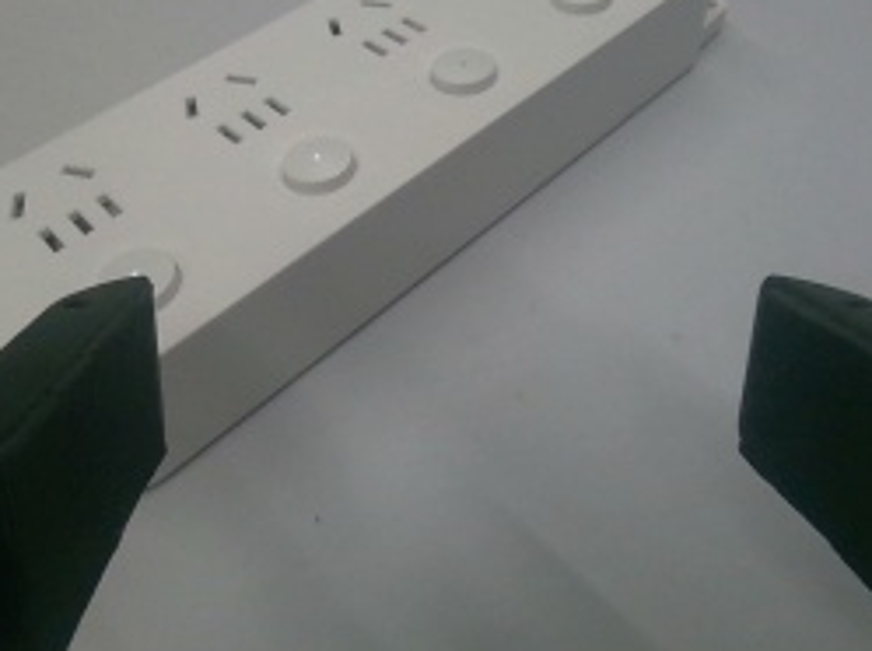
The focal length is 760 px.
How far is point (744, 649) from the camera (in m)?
0.119
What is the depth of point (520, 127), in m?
0.166
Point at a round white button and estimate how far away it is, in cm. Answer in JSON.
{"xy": [320, 166], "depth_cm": 15.0}
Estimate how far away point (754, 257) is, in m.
0.169
